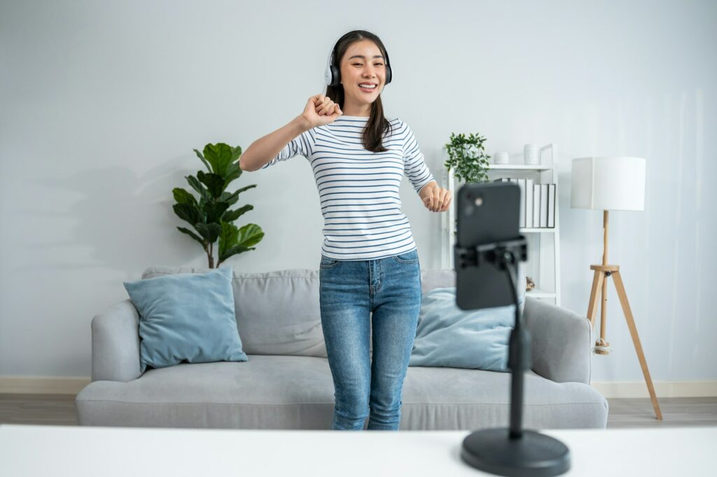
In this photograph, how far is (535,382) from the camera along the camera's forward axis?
7.29 feet

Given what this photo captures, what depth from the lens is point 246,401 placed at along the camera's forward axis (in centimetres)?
214

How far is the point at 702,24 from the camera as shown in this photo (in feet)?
11.9

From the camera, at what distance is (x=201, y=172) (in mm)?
3207

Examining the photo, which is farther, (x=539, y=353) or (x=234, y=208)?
(x=234, y=208)

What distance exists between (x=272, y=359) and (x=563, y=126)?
2.37 m

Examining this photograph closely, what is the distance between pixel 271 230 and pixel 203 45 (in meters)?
1.23

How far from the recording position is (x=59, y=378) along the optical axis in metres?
3.55

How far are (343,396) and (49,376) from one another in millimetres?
2708

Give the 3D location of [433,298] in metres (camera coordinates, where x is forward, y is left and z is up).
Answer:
(2.67, -0.35, -0.28)

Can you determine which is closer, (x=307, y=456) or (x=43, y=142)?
(x=307, y=456)

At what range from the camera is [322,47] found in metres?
3.55

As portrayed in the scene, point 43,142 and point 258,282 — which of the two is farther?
point 43,142

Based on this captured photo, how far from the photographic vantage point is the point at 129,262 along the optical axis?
11.7 ft

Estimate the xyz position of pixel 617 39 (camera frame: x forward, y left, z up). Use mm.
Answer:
(3623, -1654, 1270)

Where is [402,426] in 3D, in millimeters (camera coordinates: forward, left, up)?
(2129, -167, -707)

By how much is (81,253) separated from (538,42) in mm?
3174

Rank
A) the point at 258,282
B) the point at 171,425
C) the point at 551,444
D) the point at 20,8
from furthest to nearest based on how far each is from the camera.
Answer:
the point at 20,8 > the point at 258,282 > the point at 171,425 > the point at 551,444

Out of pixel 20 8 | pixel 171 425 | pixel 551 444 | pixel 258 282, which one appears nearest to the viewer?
pixel 551 444

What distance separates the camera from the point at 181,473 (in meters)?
0.76

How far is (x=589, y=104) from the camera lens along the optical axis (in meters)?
3.64

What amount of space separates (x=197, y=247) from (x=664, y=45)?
323 cm

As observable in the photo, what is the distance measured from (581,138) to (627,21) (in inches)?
31.3
